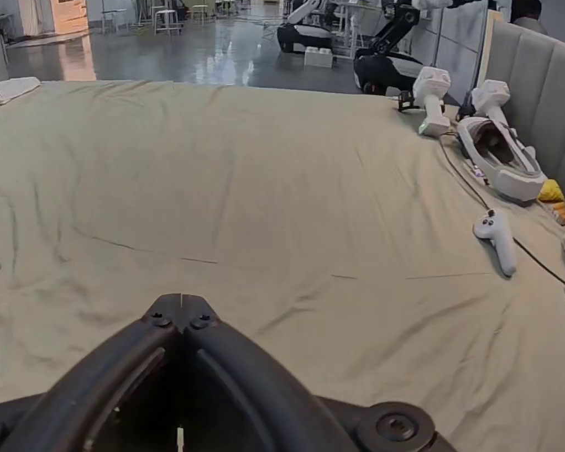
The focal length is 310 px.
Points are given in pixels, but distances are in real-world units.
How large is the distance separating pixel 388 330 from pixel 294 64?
11.215ft

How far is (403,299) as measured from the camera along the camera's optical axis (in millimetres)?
407

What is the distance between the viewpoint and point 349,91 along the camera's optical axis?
8.411ft

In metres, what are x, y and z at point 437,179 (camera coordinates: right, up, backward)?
(0.342, 0.083, -0.647)

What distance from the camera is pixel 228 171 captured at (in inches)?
22.58

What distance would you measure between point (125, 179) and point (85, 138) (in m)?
0.219

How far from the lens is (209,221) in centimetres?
46.4

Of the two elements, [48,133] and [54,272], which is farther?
[48,133]

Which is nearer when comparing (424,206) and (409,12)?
(424,206)

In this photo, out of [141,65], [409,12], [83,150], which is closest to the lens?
[83,150]

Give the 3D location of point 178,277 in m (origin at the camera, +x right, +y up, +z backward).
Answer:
(-0.126, -0.068, -0.380)

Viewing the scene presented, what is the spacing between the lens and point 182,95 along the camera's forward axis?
2.821 feet

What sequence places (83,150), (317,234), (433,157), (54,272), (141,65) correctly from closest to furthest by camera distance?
(54,272)
(317,234)
(83,150)
(433,157)
(141,65)

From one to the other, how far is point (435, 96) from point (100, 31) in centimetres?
677.4

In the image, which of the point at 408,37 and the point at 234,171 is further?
the point at 408,37

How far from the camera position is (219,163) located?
1.923 ft

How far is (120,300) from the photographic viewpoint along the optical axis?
13.22 inches

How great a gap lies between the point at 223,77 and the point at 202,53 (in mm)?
1106

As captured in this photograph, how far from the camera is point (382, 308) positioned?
393 millimetres

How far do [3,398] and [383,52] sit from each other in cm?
292.7

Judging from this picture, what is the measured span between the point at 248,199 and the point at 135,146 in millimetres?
290

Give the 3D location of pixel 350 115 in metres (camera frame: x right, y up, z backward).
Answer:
(0.208, 0.304, -0.867)

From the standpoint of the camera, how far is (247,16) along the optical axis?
554.8 centimetres
